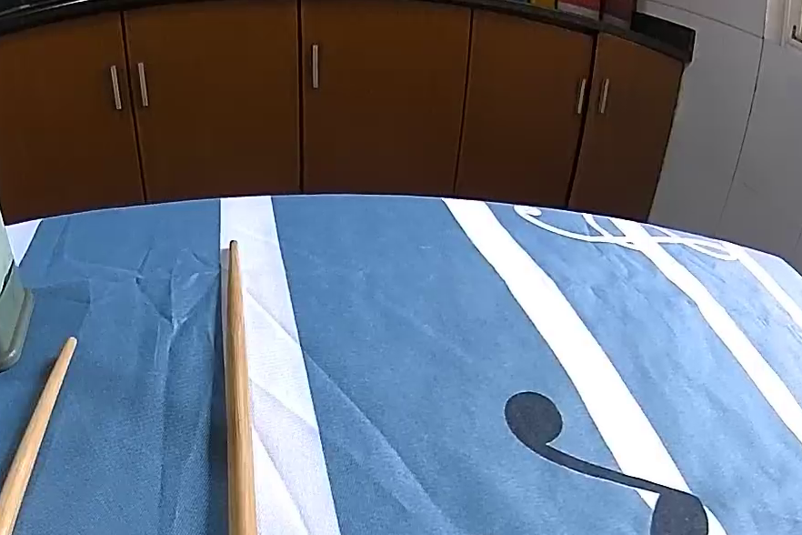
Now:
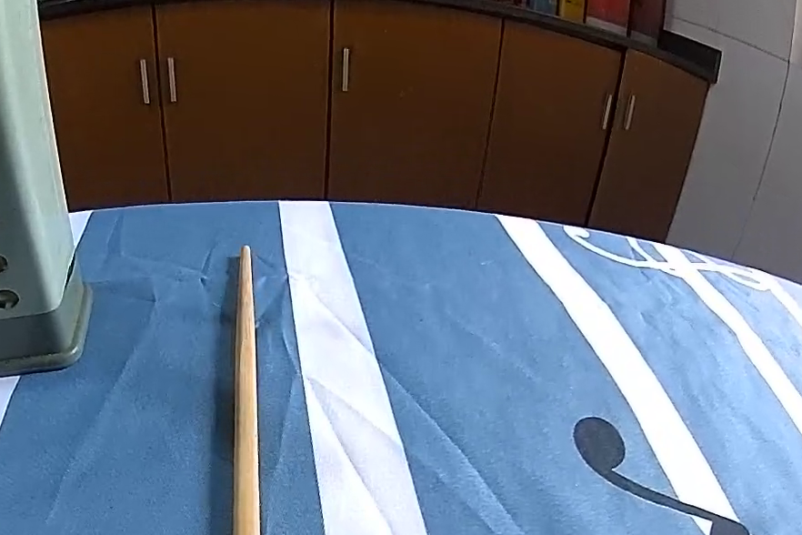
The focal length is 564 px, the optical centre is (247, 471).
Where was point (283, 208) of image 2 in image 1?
[224, 206]
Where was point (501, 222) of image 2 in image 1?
[449, 206]
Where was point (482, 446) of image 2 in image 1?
[402, 426]
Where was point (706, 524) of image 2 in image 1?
[651, 497]
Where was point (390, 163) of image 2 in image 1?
[364, 157]
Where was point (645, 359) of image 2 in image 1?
[591, 334]
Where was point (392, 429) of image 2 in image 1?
[309, 414]
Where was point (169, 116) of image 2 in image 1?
[141, 120]
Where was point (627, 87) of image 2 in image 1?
[601, 71]
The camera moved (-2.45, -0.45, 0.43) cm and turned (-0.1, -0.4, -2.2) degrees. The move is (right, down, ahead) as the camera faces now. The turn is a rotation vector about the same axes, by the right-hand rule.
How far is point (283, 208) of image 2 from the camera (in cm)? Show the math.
Match in image 1: (224, 206)
Lens distortion: too large to triangulate
Depth ≈ 28.2 cm
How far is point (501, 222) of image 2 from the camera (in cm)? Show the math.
Match in image 1: (449, 206)
Lens distortion: too large to triangulate
Depth ≈ 28.7 cm
